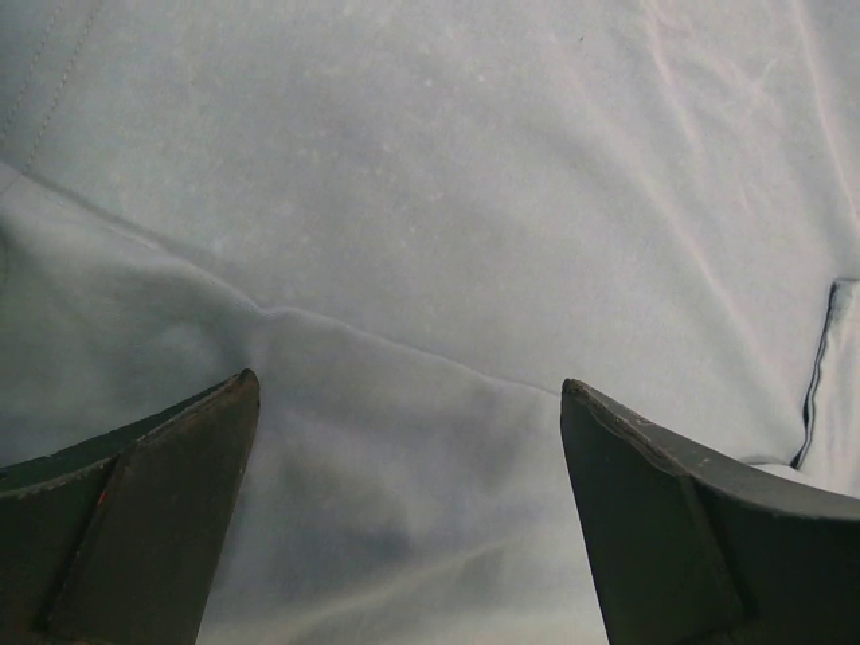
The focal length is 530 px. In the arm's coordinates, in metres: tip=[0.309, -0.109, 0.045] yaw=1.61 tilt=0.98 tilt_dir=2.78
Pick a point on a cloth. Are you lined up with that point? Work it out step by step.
Cloth: at (425, 211)
Where the gripper would land if lowered vertically: (364, 377)
Offset right in the image ≈ 0.021 m
Offset up in the image ≈ 0.057 m
Image right, in the arm's axes = (cos(yaw), sin(yaw)) = (cos(1.61), sin(1.61)) = (-0.039, 0.999)
Image up, in the arm's axes = (-sin(yaw), cos(yaw)) = (-0.999, -0.039)
Move = offset right × image right + offset up × image up = 0.021 × (-0.039, 0.999) + 0.057 × (-0.999, -0.039) = (-0.058, 0.019) m
Goal = tip + move = (0.309, -0.109) + (-0.058, 0.019) = (0.251, -0.090) m
Distance to move = √((-0.058)² + 0.019²) = 0.061 m
Lined up (within 0.02 m)? 0.061 ≥ 0.02, so no
